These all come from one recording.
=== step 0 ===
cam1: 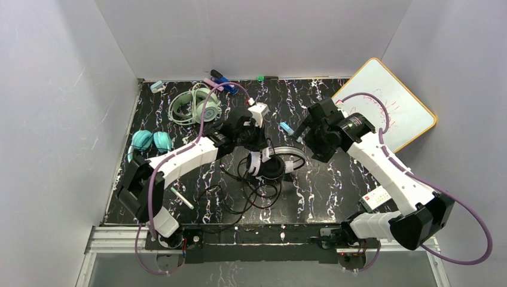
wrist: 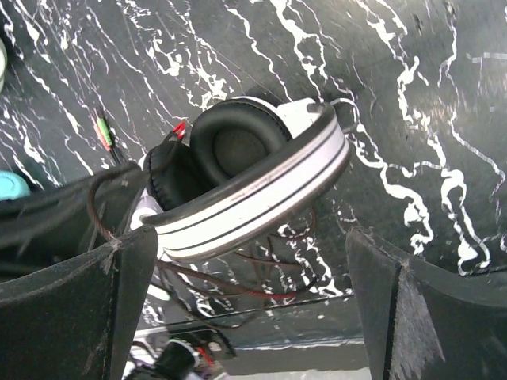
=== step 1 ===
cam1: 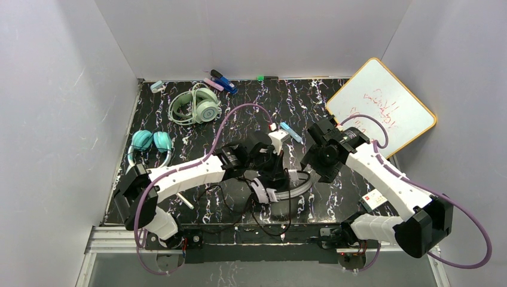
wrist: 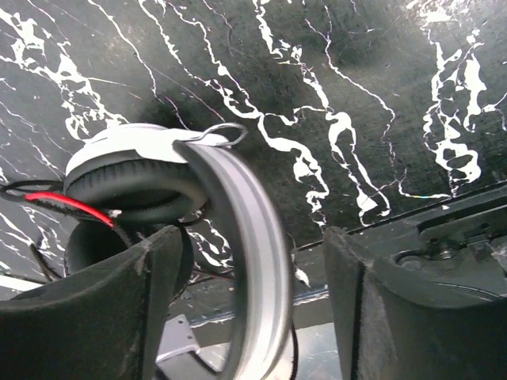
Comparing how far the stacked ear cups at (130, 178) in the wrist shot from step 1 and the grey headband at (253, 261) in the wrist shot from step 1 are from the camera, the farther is the stacked ear cups.
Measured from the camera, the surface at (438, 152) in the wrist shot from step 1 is 245 millimetres away.
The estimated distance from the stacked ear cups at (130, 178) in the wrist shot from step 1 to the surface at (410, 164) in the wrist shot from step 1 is 200 millimetres.
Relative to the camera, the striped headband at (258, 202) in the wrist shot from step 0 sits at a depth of 182 millimetres.
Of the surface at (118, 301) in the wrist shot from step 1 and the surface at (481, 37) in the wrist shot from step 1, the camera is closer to the surface at (118, 301) in the wrist shot from step 1.
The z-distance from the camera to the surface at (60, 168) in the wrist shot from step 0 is 524 millimetres.
